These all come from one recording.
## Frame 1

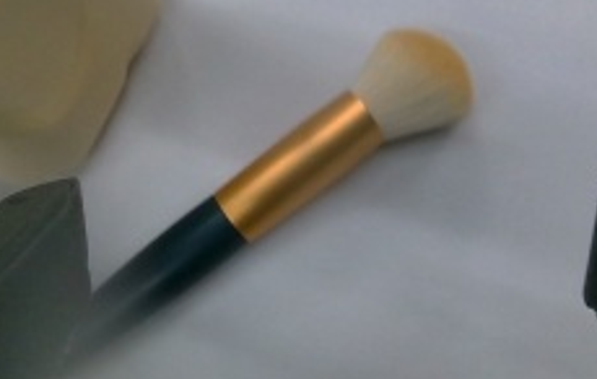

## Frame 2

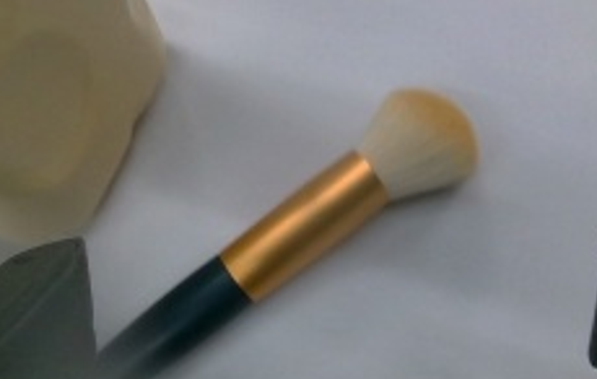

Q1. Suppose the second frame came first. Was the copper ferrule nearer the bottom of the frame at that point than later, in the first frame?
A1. yes

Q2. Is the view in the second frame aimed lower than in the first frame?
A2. no

